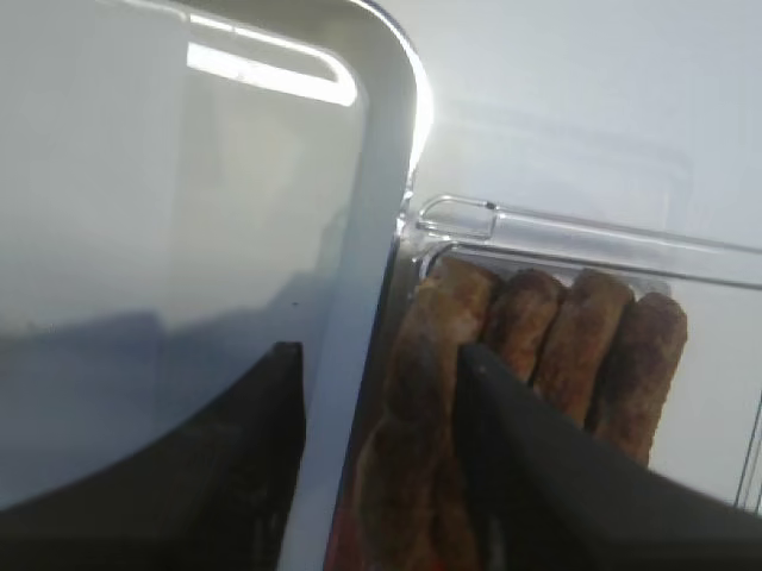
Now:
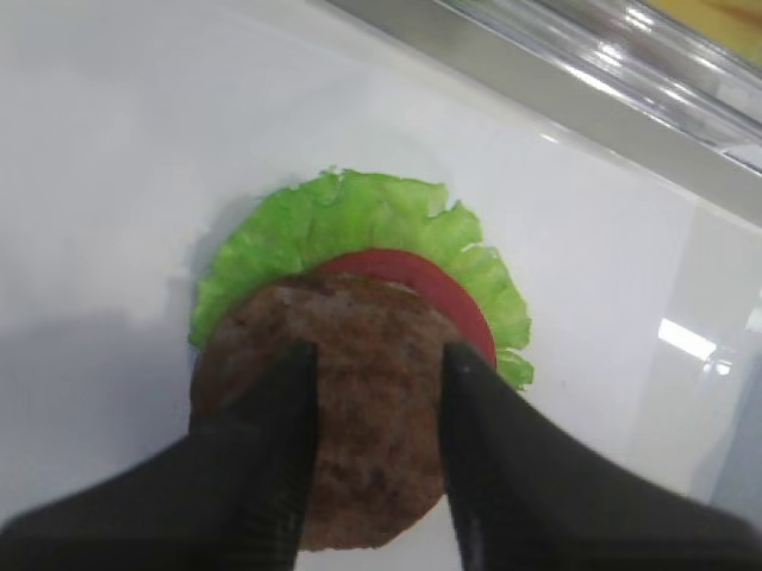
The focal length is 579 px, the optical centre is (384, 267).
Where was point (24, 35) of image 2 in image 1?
out of view
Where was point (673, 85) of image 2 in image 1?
out of view
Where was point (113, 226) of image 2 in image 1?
out of view
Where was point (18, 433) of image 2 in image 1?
out of view
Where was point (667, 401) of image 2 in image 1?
[211, 309]
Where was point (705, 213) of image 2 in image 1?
[208, 39]
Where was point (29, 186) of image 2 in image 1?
out of view
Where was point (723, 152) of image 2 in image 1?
out of view
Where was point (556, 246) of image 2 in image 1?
out of view
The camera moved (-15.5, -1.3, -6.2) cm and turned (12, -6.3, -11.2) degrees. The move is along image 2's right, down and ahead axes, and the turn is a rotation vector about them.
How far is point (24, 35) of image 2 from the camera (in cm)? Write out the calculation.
Same point in image 1: out of view, so can't triangulate
Estimated depth ~ 19.3 cm
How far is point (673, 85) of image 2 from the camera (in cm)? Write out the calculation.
Same point in image 1: out of view, so can't triangulate
Estimated depth ~ 20.2 cm
